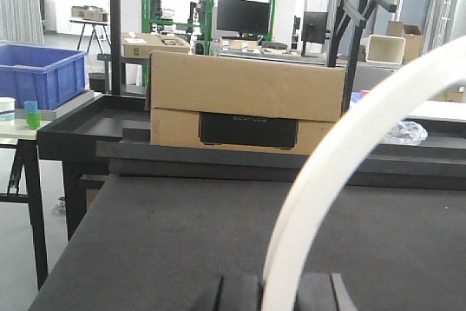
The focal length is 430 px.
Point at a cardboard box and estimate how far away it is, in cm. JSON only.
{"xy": [247, 104], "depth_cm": 100.1}
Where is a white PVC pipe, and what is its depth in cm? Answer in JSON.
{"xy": [356, 135], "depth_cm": 9.2}
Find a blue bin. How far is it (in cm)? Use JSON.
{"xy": [47, 76], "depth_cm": 143.0}
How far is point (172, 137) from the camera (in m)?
1.002
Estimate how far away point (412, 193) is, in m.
1.084
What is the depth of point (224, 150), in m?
1.002
